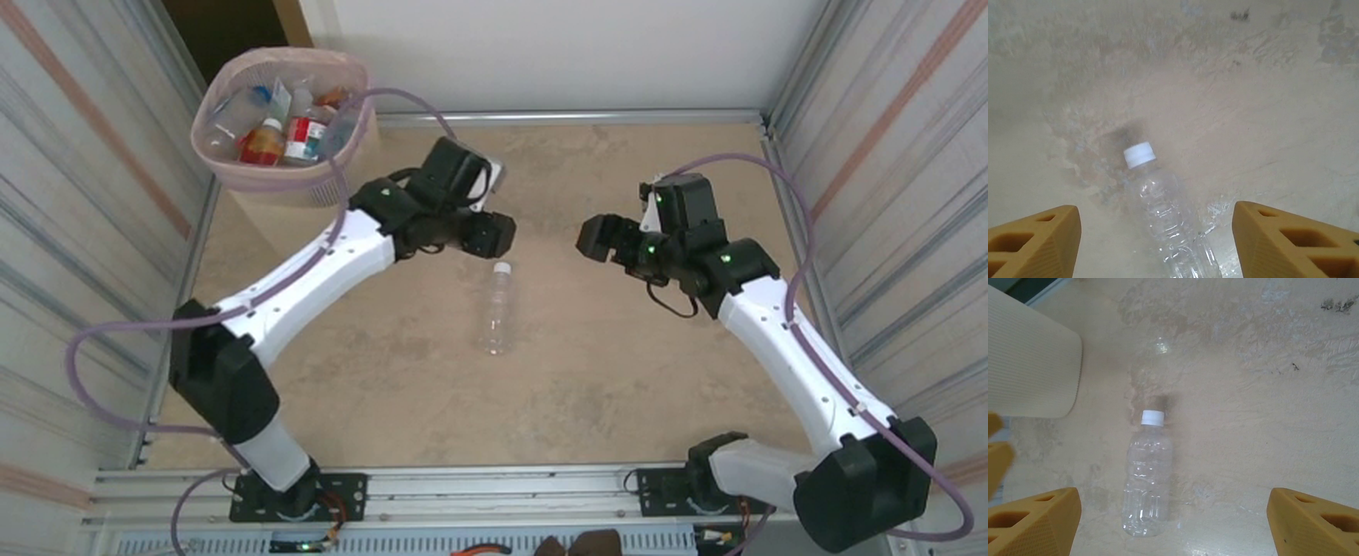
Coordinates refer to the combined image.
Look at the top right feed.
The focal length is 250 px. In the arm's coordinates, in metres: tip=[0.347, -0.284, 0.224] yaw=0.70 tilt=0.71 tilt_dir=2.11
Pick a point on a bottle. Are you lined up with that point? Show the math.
Bottle: pixel (1171, 217)
Where the gripper would land if lowered straight down: (1129, 194)
Error right in the picture ≈ 0.039 m
Error up in the picture ≈ -0.020 m
Picture right, in the arm's axes = (cos(yaw), sin(yaw)) = (cos(0.70), sin(0.70)) = (0.765, 0.644)
Picture up, in the arm's axes = (-sin(yaw), cos(yaw)) = (-0.644, 0.765)
Move = error right × picture right + error up × picture up = 0.039 × (0.765, 0.644) + (-0.020) × (-0.644, 0.765) = (0.043, 0.010) m
Goal = tip + move = (0.347, -0.284) + (0.043, 0.010) = (0.390, -0.274) m
Length of the move = √(0.043² + 0.010²) = 0.044 m
Lined up (within 0.02 m)? 0.044 ≥ 0.02, so no
